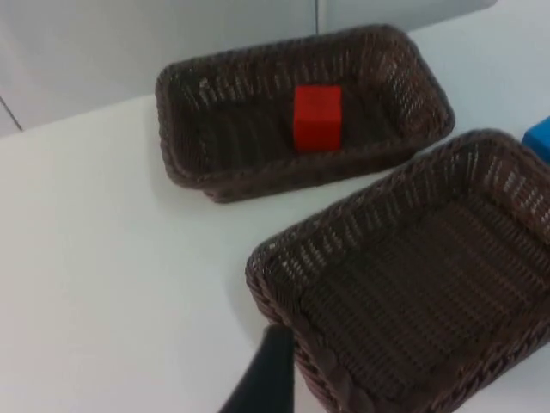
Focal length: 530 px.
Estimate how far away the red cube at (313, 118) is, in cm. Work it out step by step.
Actual span ≈ 4.8 cm
Edge pixels: (294, 118), (341, 118)
Span in pixels = 341 − 294 = 47 px
Depth = focal length × actual span ÷ span in pixels = 530 × 4.8 ÷ 47 = 54.1 cm
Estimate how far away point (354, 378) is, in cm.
43.6
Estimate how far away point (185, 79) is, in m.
0.604
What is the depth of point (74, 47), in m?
0.598
